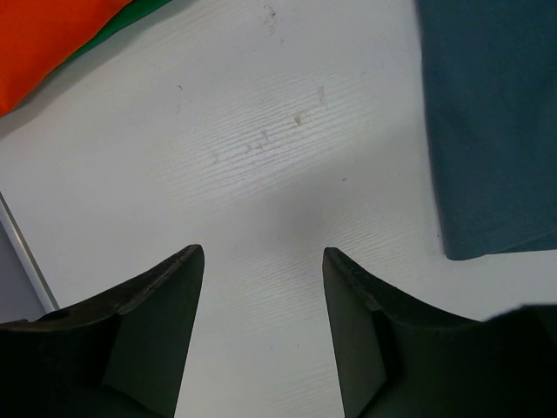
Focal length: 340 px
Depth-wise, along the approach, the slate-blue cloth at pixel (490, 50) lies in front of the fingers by 18.1 centimetres.
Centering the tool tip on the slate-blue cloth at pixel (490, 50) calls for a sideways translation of 17.0 centimetres right.
